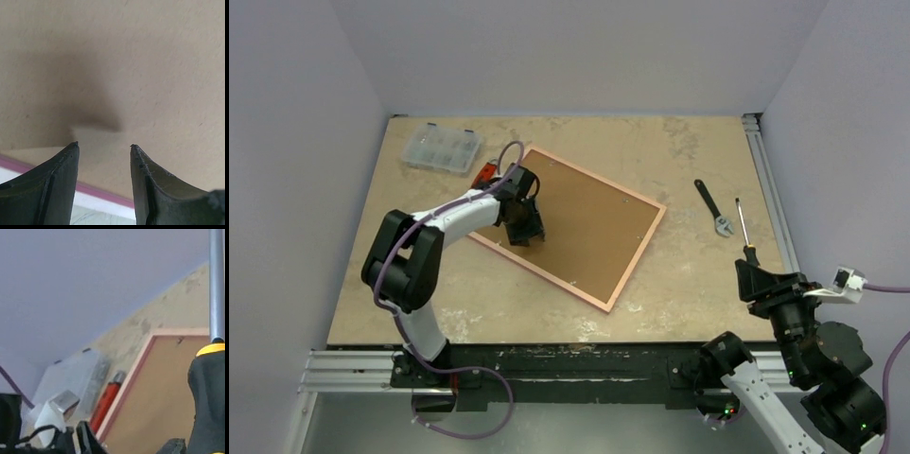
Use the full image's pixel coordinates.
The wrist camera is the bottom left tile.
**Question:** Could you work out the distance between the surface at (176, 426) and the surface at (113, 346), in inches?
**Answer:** The Euclidean distance from the surface at (176, 426) to the surface at (113, 346) measures 14.3in.

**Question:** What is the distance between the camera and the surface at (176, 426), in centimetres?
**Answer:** From where the picture was taken, the surface at (176, 426) is about 65.5cm away.

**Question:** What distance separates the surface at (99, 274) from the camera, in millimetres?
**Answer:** In camera coordinates, the surface at (99, 274) has a depth of 962mm.

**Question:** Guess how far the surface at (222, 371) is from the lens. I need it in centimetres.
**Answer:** From the viewpoint of this photo, the surface at (222, 371) is 13.5cm away.

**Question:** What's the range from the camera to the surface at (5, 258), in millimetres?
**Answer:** The surface at (5, 258) lies at roughly 982mm from the camera.

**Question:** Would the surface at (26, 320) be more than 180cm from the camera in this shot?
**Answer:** No

